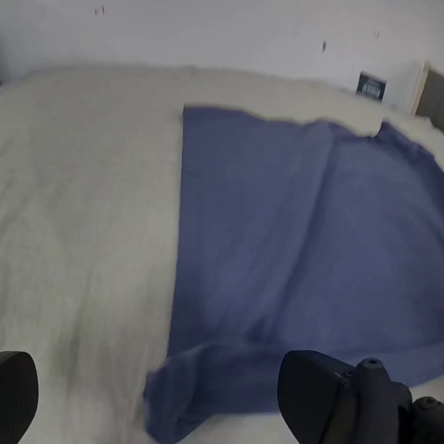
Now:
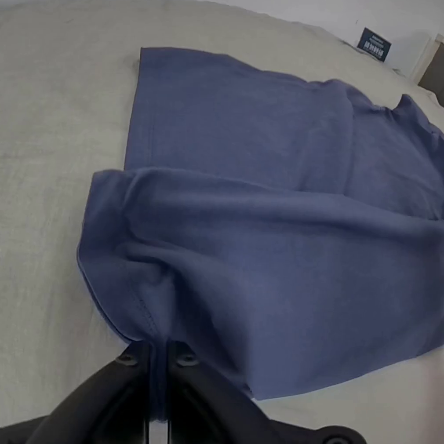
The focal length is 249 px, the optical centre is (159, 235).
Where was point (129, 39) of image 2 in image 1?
[170, 99]
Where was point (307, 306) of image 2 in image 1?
[302, 237]
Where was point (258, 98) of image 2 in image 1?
[262, 133]
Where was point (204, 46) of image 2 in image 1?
[225, 102]
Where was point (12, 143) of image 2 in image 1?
[104, 156]
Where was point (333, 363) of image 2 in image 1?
[329, 273]
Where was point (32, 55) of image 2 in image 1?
[100, 106]
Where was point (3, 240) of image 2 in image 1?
[107, 202]
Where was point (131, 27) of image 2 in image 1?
[170, 89]
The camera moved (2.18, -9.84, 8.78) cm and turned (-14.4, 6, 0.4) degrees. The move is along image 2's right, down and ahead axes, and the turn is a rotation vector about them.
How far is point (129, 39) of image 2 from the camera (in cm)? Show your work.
In image 1: (170, 99)
Lens distortion: too large to triangulate
Estimated depth ≈ 29.0 cm
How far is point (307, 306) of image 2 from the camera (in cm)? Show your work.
In image 1: (302, 237)
Lens distortion: too large to triangulate
Estimated depth ≈ 13.5 cm
